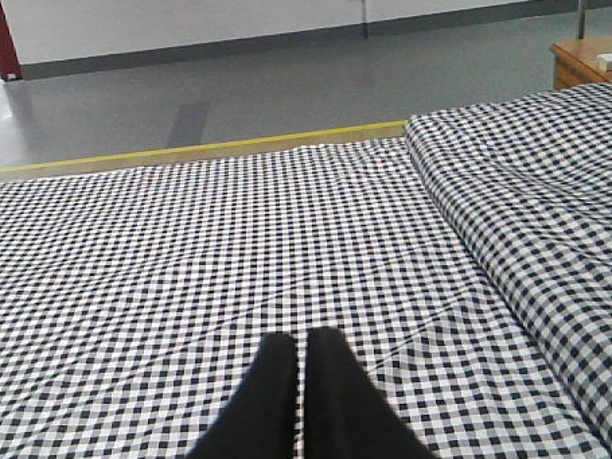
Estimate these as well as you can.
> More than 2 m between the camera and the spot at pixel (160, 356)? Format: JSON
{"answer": false}
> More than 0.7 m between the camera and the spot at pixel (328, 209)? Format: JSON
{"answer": true}
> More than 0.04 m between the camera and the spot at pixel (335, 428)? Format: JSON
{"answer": true}
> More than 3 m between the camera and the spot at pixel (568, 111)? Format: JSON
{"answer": false}
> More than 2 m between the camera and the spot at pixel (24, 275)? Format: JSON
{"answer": false}
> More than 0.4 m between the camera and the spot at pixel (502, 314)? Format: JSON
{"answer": true}
